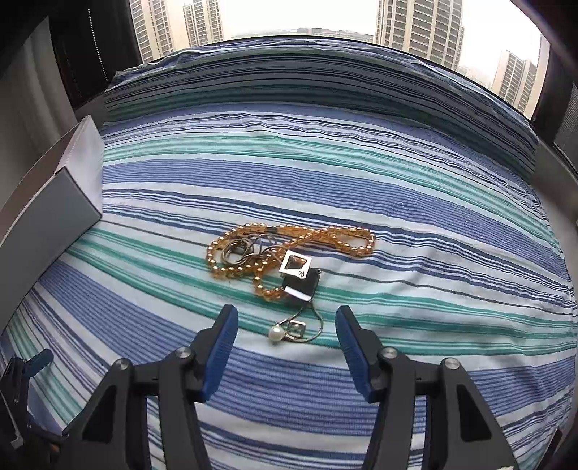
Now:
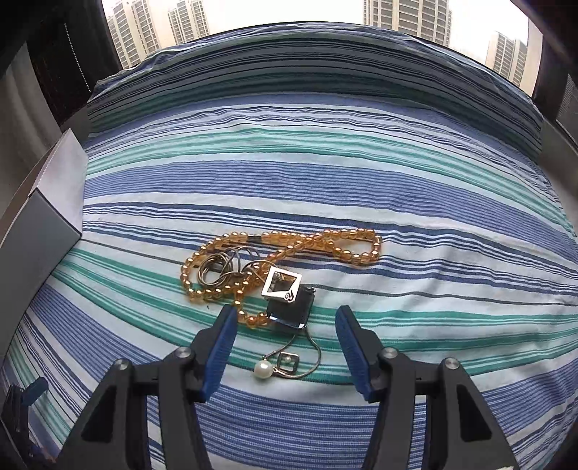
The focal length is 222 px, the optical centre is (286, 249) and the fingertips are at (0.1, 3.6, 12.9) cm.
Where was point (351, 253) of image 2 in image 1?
[350, 246]
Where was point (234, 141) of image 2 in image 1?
[253, 145]
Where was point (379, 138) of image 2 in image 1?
[380, 153]
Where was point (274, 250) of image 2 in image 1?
[288, 240]
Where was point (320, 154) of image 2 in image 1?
[328, 164]
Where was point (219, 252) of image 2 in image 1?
[241, 238]
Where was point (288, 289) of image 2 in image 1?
[300, 268]
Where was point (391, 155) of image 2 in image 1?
[389, 169]
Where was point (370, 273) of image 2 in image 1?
[365, 263]
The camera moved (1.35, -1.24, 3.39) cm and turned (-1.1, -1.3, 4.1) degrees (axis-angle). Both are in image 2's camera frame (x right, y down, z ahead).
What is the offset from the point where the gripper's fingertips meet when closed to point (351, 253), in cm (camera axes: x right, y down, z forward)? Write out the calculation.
Match in image 1: (350, 246)
Lens distortion: small
Corrected for the turn = (350, 246) rotated by (1.1, 1.3, -4.1) degrees = (355, 237)
Shift in y = 237 - 253 = -16 px
Pixels from centre = 237 - 249 = -12 px
Depth = (focal length · move down - pixels from centre · move ahead) / shift = (222 · (-1.24) - (-12) · 3.39) / (-16) = (-275.28 - (-40.68)) / (-16) = -234.6 / (-16) = 14.7 cm
Right of the camera = (x - centre x) · depth / focal length = (351 - 286) · 14.7 / 222 = 4.3 cm
Down from the camera = (y - centre y) · depth / focal length = (253 - 249) · 14.7 / 222 = 0.3 cm
From the fingertips = (right, down, depth) - fingertips = (4.3, 0.3, 14.7) - (0.1, 3.6, 12.9) = (4.2, -3.3, 1.8) cm
If I closed now, would that point be between the fingertips? no
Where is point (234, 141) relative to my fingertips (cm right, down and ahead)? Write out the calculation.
Match in image 1: (253, 145)
Lens distortion: too large to triangulate
Depth by eye ≈ 23.2 cm
Right of the camera ≈ -6.0 cm
Down from the camera ≈ -12.6 cm
From the fingertips = (right, down, depth) - fingertips = (-6.0, -12.6, 23.2) - (0.1, 3.6, 12.9) = (-6.1, -16.2, 10.3) cm
If I closed now, would that point be between the fingertips? no
